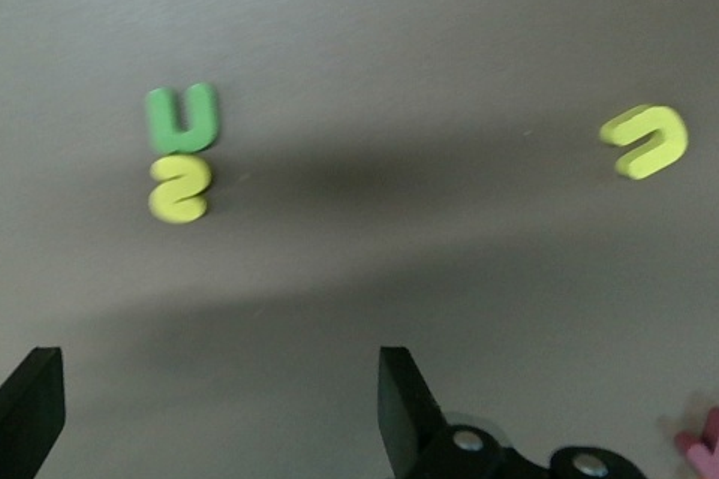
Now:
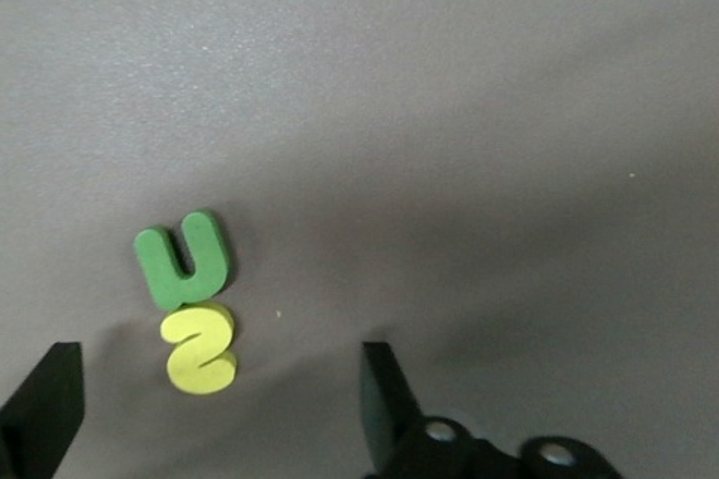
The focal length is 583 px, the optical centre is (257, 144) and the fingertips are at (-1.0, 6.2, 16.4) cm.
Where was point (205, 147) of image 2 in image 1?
[218, 35]
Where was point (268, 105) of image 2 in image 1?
[274, 15]
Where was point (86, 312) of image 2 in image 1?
[94, 144]
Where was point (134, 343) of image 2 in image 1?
[127, 175]
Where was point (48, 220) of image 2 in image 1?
[77, 66]
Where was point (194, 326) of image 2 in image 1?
[178, 170]
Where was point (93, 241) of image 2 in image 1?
[112, 89]
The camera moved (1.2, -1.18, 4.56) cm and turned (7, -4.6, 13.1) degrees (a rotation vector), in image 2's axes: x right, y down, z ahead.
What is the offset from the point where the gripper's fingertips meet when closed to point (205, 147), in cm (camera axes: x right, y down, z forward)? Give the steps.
Match in image 1: (218, 35)
Lens distortion: small
Corrected for the turn = (218, 35) rotated by (-7, 4.6, -13.1) degrees = (250, 113)
Shift in x = 250 − 205 = 45 px
Pixels from centre = 250 − 257 = -7 px
Depth = (focal length × move right − pixels from centre × move ahead) / shift = (583 × 1.2 − (-7) × 4.56) / 45 = (699.6 − (-31.92)) / 45 = 731.52 / 45 = 16.3 cm
Right of the camera = (x − centre x) × depth / focal length = (205 − 257) × 16.3 / 583 = -1.5 cm
Down from the camera = (y − centre y) × depth / focal length = (147 − 144) × 16.3 / 583 = 0.1 cm
From the fingertips = (right, down, depth) − fingertips = (-1.5, 0.1, 16.3) − (-1.0, 6.2, 16.4) = (-0.5, -6.1, -0.1) cm
Would the fingertips close on that exact spot? no
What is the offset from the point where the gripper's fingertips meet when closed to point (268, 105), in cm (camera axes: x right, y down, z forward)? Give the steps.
Match in image 1: (274, 15)
Lens distortion: small
Corrected for the turn = (274, 15) rotated by (-7, 4.6, -13.1) degrees = (299, 81)
Shift in x = 299 − 268 = 31 px
Pixels from centre = 299 − 257 = 42 px
Depth = (focal length × move right − pixels from centre × move ahead) / shift = (583 × 1.2 − 42 × 4.56) / 31 = (699.6 − 191.52) / 31 = 508.08 / 31 = 16.4 cm
Right of the camera = (x − centre x) × depth / focal length = (268 − 257) × 16.4 / 583 = 0.3 cm
Down from the camera = (y − centre y) × depth / focal length = (105 − 144) × 16.4 / 583 = -1.1 cm
From the fingertips = (right, down, depth) − fingertips = (0.3, -1.1, 16.4) − (-1.0, 6.2, 16.4) = (1.3, -7.3, 0.0) cm
Would the fingertips close on that exact spot? no
